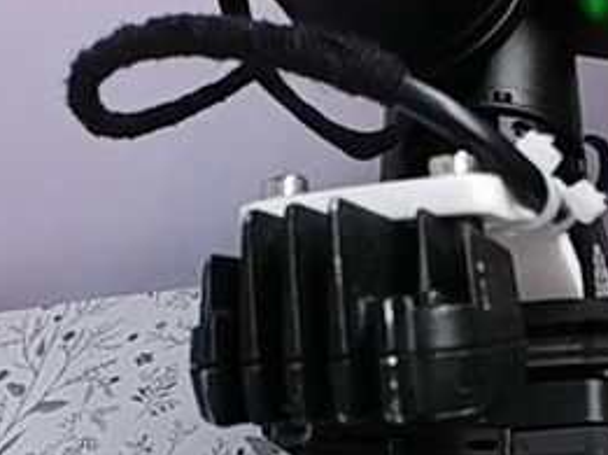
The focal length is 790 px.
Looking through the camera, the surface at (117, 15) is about 671 millimetres away.
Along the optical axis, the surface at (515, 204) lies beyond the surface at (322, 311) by 21 millimetres.
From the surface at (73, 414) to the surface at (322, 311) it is 577 millimetres.
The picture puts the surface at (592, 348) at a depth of 149 millimetres.
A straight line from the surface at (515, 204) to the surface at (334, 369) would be 41 millimetres long.
